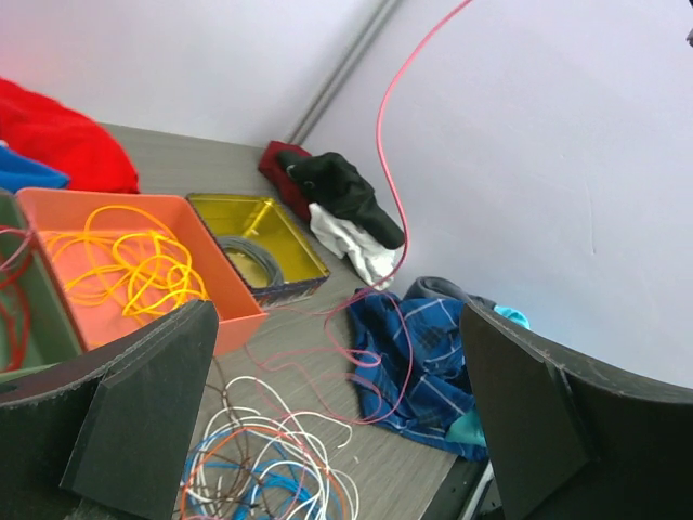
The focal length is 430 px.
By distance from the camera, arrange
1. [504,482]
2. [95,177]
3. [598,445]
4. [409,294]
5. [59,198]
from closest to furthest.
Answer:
[598,445] → [504,482] → [59,198] → [95,177] → [409,294]

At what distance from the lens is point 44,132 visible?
0.460m

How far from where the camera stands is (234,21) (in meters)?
0.653

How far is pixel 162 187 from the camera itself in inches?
24.46

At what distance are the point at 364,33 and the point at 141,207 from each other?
0.590 m

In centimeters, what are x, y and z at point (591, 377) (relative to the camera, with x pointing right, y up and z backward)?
(4.7, -2.2, -8.2)

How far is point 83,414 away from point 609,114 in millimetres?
794

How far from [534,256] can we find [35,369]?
0.713 metres

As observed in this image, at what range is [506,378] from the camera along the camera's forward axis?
111 mm

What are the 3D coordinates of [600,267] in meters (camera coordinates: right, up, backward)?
(0.415, -0.008, -0.693)

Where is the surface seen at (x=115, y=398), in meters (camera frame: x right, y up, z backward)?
(-0.046, -0.027, -0.084)

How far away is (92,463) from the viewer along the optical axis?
0.252ft

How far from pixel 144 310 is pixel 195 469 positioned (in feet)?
0.558

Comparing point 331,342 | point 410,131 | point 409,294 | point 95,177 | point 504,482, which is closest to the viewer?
point 504,482

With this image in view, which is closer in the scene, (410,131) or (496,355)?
(496,355)

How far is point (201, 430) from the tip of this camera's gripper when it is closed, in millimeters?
312

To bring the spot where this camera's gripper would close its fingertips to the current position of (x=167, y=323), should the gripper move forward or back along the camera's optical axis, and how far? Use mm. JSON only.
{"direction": "back", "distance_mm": 30}

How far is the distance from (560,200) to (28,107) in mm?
764

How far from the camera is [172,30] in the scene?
1.978 feet

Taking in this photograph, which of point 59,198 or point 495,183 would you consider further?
point 495,183

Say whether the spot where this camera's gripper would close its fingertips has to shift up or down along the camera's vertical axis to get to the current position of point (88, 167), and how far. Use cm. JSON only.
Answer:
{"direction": "up", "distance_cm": 12.9}

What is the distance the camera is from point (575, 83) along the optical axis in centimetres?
68.6

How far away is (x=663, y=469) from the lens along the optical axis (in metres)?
0.059

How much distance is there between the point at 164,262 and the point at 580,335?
0.664 meters

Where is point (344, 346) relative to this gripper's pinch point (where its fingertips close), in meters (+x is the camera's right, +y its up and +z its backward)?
(-0.001, -0.105, -0.476)

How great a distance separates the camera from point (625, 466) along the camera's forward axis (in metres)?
0.065

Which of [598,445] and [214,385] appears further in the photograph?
[214,385]
